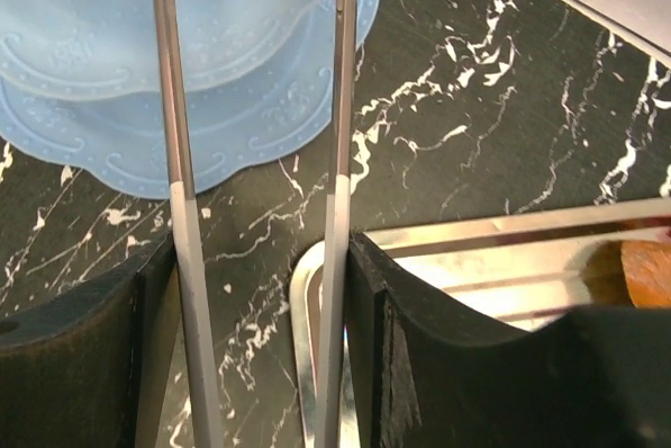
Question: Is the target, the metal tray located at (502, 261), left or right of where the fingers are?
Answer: right

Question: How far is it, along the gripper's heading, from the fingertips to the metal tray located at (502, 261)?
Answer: 7.8cm

